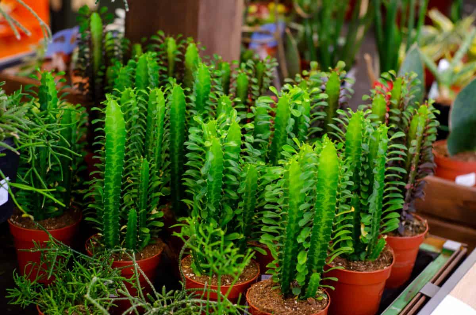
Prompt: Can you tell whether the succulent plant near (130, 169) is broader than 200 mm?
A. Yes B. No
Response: B

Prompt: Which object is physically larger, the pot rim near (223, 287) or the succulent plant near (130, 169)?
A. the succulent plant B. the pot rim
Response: A

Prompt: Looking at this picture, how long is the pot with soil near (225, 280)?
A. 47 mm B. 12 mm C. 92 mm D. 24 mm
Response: C

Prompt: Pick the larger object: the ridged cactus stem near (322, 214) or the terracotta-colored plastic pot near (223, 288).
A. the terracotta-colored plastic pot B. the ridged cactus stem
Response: B

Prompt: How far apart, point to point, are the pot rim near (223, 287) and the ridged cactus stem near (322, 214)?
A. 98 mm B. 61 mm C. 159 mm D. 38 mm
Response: C

